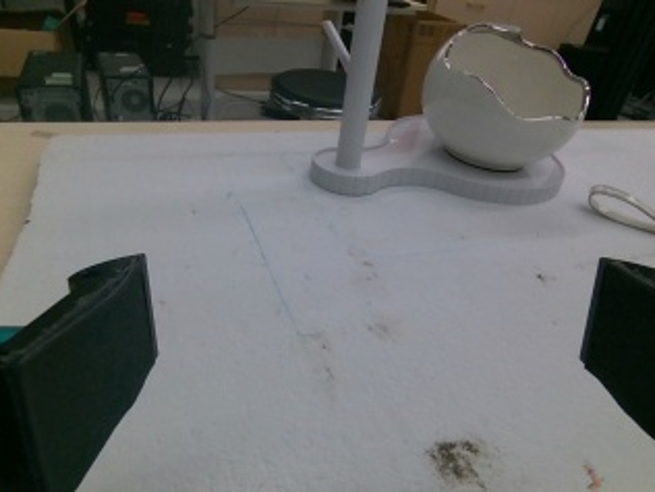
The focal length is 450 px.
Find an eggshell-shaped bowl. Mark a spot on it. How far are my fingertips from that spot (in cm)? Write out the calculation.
Where the fingertips would meet: pixel (361, 278), depth ≈ 11.4 cm
Eggshell-shaped bowl: pixel (479, 123), depth ≈ 35.2 cm
Forward = object depth - fingertip depth = 35.2 - 11.4 = 23.8 cm
Right of the fingertips ≈ 11.3 cm
Down from the fingertips ≈ -10.6 cm
Total distance = √(forward² + right² + down²) = √(23.8² + 11.3² + (-10.6)²) = 28.4 cm
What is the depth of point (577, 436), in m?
0.198
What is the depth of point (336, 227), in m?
0.313
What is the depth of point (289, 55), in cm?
191.5
